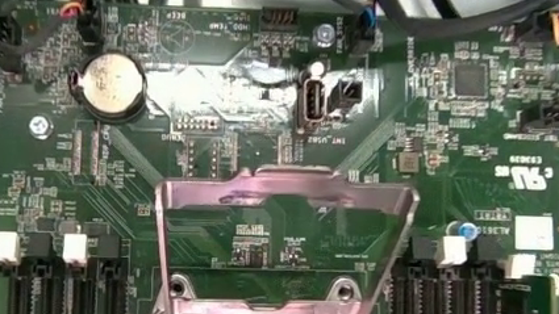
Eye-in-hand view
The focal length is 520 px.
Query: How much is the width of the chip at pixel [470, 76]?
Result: about 1.2 centimetres
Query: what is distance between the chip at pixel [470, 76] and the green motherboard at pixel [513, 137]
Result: about 2.6 centimetres
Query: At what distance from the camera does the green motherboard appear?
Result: about 18.2 centimetres
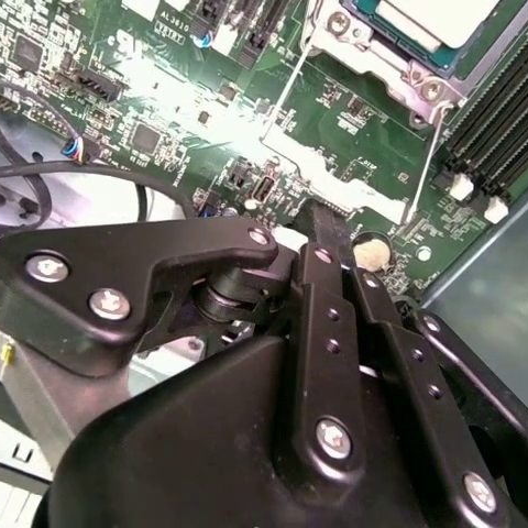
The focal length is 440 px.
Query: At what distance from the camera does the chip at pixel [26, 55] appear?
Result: about 18.8 centimetres
